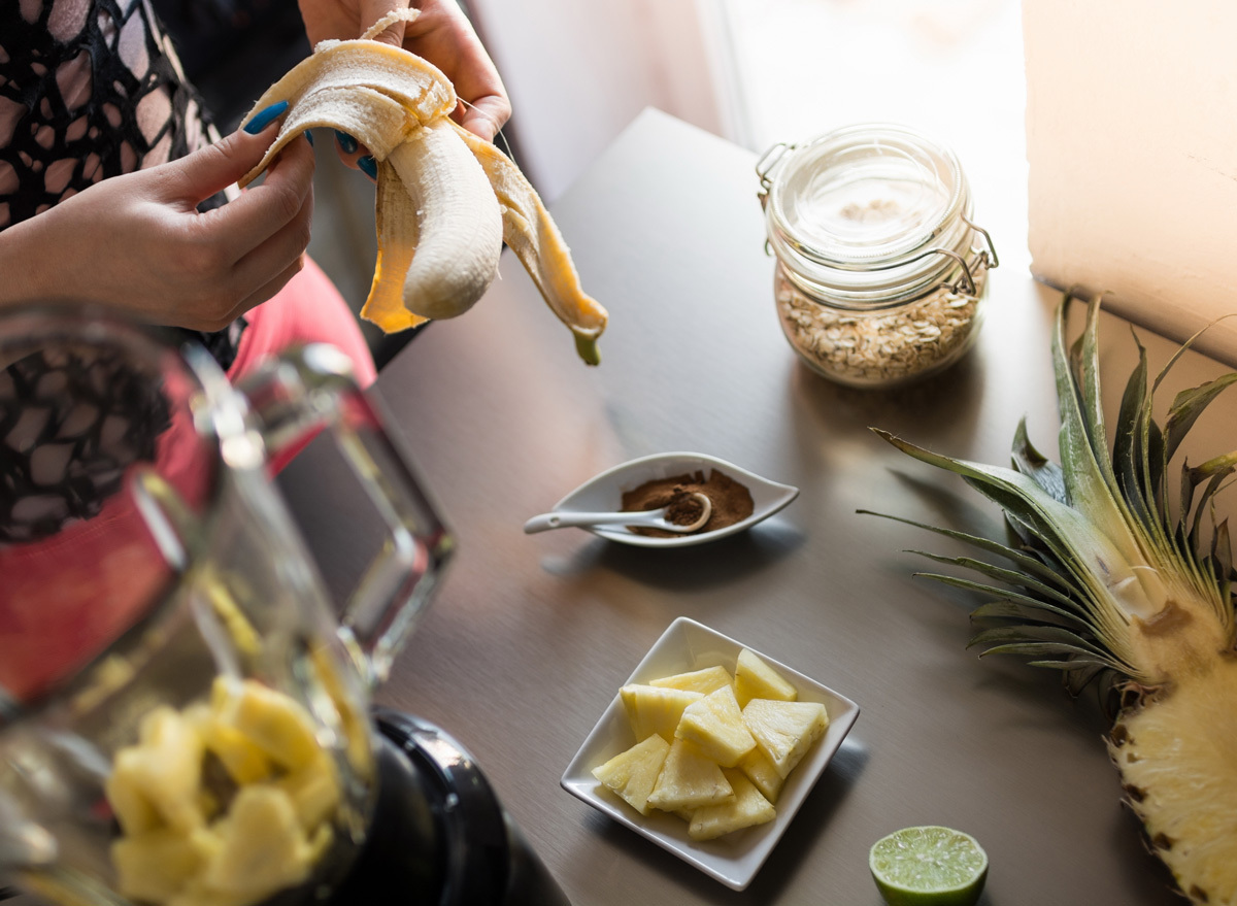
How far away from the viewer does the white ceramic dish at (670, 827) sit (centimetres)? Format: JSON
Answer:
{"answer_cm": 65.6}
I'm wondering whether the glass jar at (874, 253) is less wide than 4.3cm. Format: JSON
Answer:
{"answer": false}
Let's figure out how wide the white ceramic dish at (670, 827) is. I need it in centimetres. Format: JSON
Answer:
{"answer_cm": 10.6}
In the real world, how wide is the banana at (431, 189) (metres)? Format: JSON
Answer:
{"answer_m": 0.091}
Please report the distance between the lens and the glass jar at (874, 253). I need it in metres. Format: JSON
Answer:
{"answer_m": 0.720}
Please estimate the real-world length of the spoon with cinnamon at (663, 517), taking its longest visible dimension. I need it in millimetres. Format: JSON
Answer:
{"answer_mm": 89}
